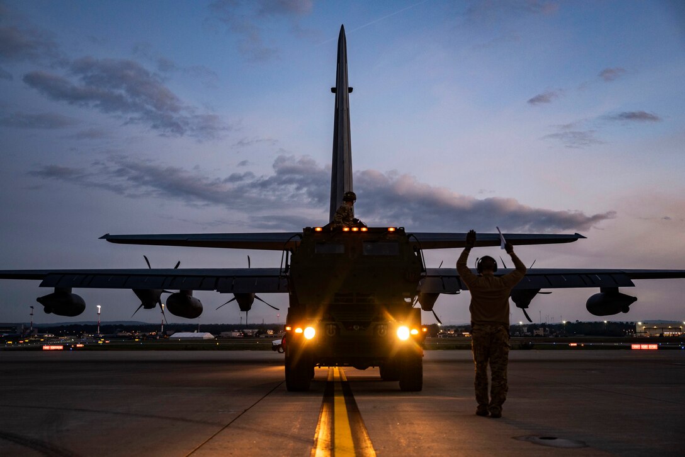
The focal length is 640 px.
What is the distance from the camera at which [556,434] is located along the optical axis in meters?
7.32

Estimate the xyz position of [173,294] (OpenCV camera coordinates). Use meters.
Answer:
(-7.26, 2.81, 27.39)

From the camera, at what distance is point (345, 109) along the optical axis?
27.4m

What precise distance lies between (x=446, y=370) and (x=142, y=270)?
12.6m

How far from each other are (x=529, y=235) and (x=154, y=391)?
12.1m

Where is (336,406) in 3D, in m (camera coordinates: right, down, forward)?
(-0.10, 2.90, 10.37)

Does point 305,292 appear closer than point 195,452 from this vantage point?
No

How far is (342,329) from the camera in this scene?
12734 millimetres

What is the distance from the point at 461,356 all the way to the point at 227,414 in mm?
28200

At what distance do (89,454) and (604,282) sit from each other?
22501 mm

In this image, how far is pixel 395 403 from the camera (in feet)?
35.5

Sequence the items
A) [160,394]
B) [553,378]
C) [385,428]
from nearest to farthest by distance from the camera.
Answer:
[385,428]
[160,394]
[553,378]

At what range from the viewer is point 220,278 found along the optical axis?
24828mm

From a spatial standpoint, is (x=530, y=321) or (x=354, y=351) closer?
(x=354, y=351)

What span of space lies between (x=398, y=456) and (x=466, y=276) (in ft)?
12.9

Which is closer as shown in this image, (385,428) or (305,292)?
(385,428)

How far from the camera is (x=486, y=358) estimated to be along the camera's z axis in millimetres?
9398

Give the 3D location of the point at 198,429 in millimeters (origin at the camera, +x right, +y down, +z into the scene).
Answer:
(-1765, 2453, 7789)

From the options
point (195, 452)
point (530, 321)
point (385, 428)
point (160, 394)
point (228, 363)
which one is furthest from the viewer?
point (228, 363)

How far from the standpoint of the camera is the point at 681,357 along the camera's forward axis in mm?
32219

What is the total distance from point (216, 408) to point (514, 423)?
15.1ft

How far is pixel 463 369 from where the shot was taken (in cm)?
2228

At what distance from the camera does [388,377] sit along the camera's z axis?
51.9 feet
